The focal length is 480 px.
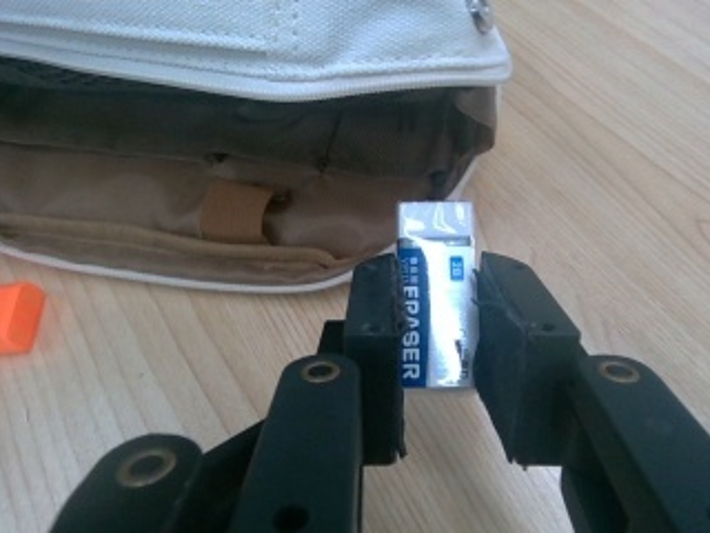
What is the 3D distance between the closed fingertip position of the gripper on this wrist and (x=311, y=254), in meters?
0.06

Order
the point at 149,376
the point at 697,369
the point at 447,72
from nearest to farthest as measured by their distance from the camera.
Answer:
1. the point at 447,72
2. the point at 697,369
3. the point at 149,376

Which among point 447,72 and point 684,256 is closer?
point 447,72

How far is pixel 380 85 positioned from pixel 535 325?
6.4cm

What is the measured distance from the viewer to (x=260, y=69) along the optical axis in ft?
0.36

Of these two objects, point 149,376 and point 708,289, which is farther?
point 149,376

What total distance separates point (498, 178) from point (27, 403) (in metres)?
0.18

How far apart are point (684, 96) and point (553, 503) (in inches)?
6.18

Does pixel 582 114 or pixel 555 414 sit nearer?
pixel 555 414

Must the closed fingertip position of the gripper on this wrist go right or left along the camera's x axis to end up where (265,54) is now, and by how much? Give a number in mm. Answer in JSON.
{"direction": "left", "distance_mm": 38}

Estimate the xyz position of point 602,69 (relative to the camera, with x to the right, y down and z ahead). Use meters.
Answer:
(0.101, -0.080, 0.188)

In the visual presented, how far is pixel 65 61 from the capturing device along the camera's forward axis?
134 millimetres

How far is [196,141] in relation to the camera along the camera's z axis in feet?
0.64

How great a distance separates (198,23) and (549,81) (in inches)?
5.53

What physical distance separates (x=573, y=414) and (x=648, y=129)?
0.486ft

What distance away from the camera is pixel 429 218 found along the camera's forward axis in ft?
0.31

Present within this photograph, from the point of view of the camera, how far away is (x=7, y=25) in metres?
0.14

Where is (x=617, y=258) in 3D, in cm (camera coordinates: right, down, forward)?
(8.7, -0.3, 15.2)

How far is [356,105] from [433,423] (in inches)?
4.69

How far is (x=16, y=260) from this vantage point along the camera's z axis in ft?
0.65

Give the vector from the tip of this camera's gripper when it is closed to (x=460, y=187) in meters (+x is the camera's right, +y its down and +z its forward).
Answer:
(0.017, -0.033, 0.047)

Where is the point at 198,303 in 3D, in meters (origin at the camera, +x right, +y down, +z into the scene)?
(-0.054, 0.013, 0.175)

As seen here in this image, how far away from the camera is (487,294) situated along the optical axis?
0.09m

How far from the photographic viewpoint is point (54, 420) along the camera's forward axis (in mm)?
165

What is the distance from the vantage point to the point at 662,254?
150 millimetres

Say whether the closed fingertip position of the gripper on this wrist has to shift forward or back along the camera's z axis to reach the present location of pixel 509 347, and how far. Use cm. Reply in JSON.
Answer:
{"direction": "back", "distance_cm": 3.5}

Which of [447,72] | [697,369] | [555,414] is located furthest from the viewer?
[697,369]
